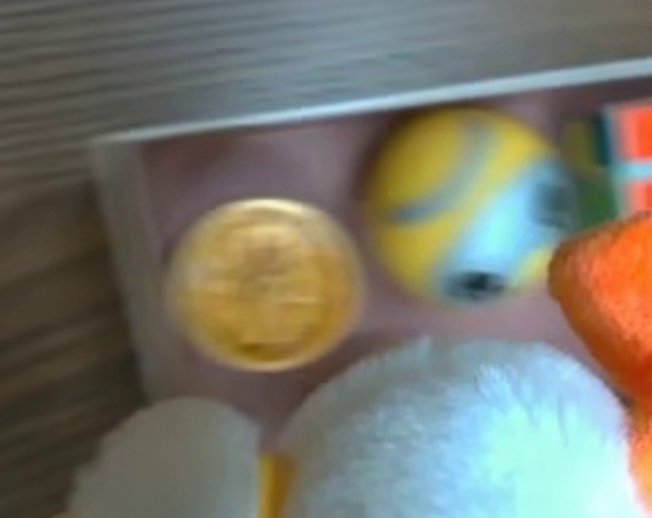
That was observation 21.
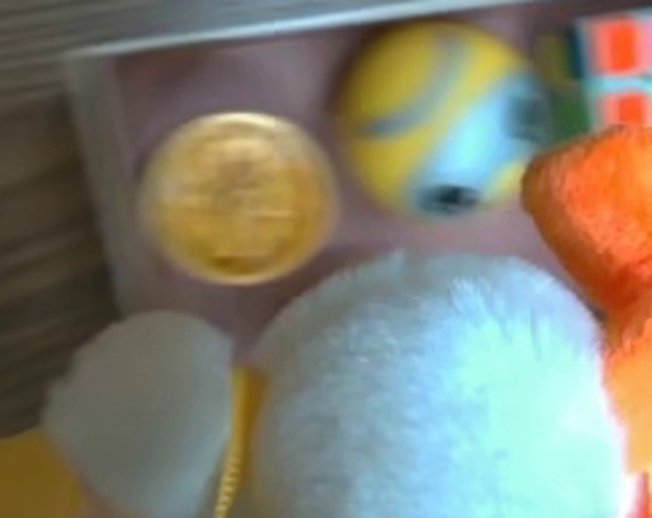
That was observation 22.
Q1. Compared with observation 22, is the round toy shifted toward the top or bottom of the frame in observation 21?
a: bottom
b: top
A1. a

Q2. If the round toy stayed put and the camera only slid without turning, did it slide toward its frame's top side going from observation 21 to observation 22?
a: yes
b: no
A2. b

